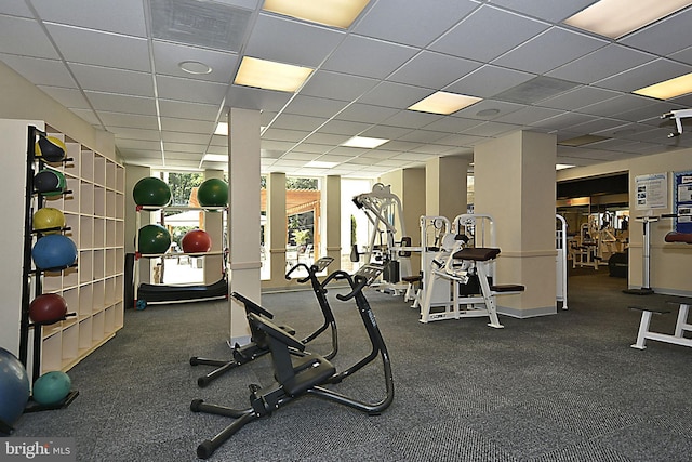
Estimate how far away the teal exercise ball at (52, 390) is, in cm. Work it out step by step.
Opposite edges: (32, 387), (71, 387)
True size ≈ 28.4 cm
Size in the image = 71 − 32 = 39 px
Focal length ≈ 400 px
Distance = focal length × true size / size in the image = 400 × 28.4 / 39 = 291.3 cm
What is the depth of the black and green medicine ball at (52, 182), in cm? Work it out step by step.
Opposite edges: (33, 182), (66, 182)
True size ≈ 24.5 cm
Size in the image = 66 − 33 = 33 px
Distance = focal length × true size / size in the image = 400 × 24.5 / 33 = 297.0 cm
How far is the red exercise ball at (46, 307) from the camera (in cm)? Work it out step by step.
Opposite edges: (29, 309), (67, 309)
True size ≈ 28.0 cm
Size in the image = 67 − 29 = 38 px
Distance = focal length × true size / size in the image = 400 × 28.0 / 38 = 294.7 cm
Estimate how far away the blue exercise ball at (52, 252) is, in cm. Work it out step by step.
Opposite edges: (31, 252), (77, 252)
True size ≈ 33.4 cm
Size in the image = 77 − 31 = 46 px
Distance = focal length × true size / size in the image = 400 × 33.4 / 46 = 290.4 cm
